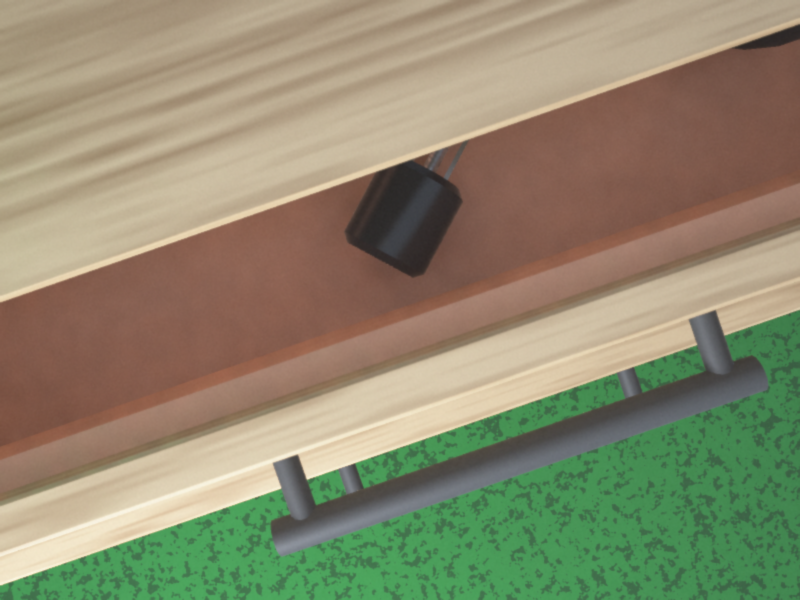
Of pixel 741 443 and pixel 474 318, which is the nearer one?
pixel 474 318

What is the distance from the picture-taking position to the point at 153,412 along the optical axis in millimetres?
197

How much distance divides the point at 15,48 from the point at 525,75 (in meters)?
0.11

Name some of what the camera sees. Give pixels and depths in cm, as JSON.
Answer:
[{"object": "plug", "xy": [406, 213], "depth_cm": 24.1}]

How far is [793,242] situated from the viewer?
0.580 feet

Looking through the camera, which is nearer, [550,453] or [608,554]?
[550,453]

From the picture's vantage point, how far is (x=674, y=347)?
0.952 feet

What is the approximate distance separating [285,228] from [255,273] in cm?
1.9

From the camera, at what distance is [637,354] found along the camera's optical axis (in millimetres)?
290

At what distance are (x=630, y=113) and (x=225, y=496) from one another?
0.20 metres

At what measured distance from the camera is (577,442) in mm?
223

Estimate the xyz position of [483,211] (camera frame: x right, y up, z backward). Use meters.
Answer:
(0.029, 0.031, -0.275)

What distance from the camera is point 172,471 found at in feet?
0.58

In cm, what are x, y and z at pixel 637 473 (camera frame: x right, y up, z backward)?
(15.7, -11.4, -51.5)

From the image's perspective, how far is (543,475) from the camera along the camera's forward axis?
1.691 ft

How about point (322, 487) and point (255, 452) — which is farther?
point (322, 487)

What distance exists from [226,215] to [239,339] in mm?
116

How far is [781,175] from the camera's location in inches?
10.81
